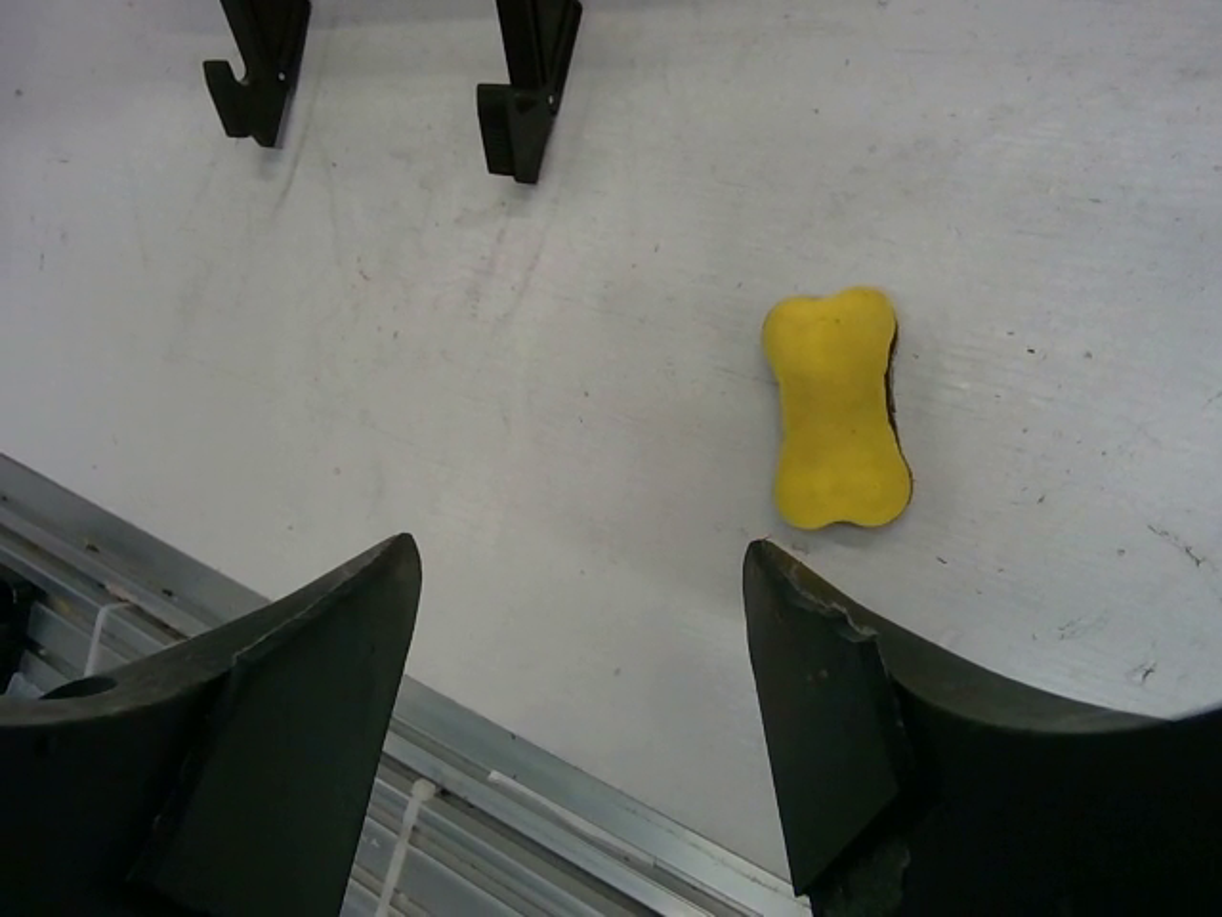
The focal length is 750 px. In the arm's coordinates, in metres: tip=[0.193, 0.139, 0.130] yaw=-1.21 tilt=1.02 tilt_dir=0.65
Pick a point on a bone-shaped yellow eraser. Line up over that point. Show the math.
Bone-shaped yellow eraser: at (842, 469)
Spot straight below the gripper: (739, 541)
Error right in the picture ≈ 0.036 m
Error up in the picture ≈ 0.023 m
Picture right, in the arm's axes = (cos(yaw), sin(yaw)) = (cos(-1.21), sin(-1.21)) = (0.353, -0.936)
Picture up, in the arm's axes = (-sin(yaw), cos(yaw)) = (0.936, 0.353)
Move = error right × picture right + error up × picture up = 0.036 × (0.353, -0.936) + 0.023 × (0.936, 0.353) = (0.034, -0.026) m
Goal = tip + move = (0.193, 0.139) + (0.034, -0.026) = (0.227, 0.113) m
Distance to move = √(0.034² + (-0.026)²) = 0.043 m
Lined up to begin with (within 0.02 m)? 0.043 ≥ 0.02, so no
